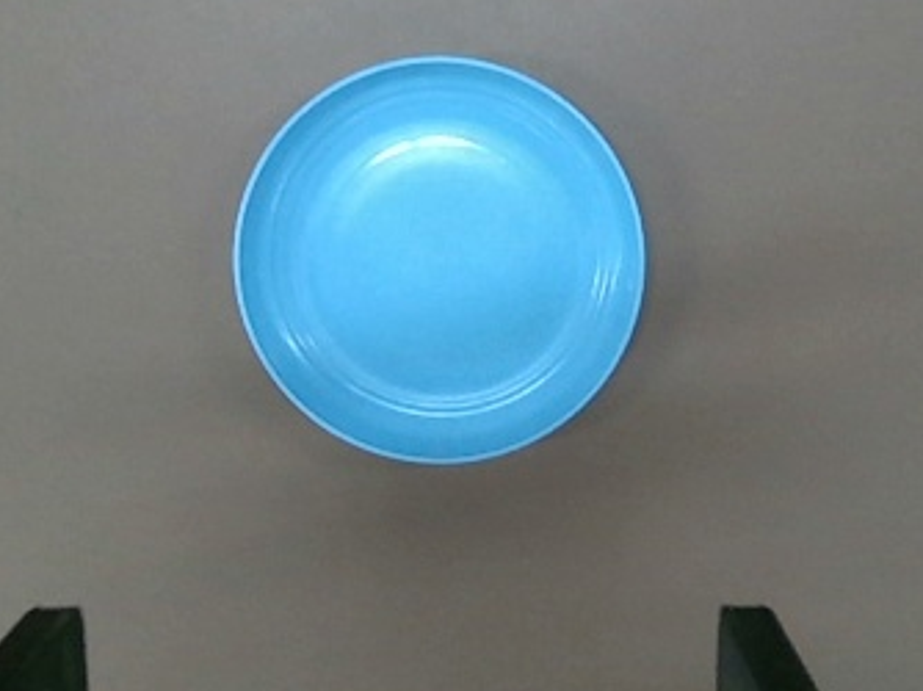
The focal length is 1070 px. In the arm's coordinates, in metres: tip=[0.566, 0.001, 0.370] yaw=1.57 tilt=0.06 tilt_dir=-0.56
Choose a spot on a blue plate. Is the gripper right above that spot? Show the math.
Blue plate: pixel (438, 266)
Going straight down, the gripper lands at: (477, 246)
Gap right in the picture ≈ -0.019 m
Gap up in the picture ≈ -0.010 m
Picture right, in the arm's axes = (cos(yaw), sin(yaw)) = (cos(1.57), sin(1.57)) = (0.001, 1.000)
Picture up, in the arm's axes = (-sin(yaw), cos(yaw)) = (-1.000, 0.001)
Move = gap right × picture right + gap up × picture up = -0.019 × (0.001, 1.000) + (-0.010) × (-1.000, 0.001) = (0.010, -0.019) m
New position = tip + move = (0.566, 0.001) + (0.010, -0.019) = (0.576, -0.018) m
Length of the move = √(0.010² + (-0.019)²) = 0.021 m
Lined up (within 0.02 m)? 0.021 ≥ 0.02, so no
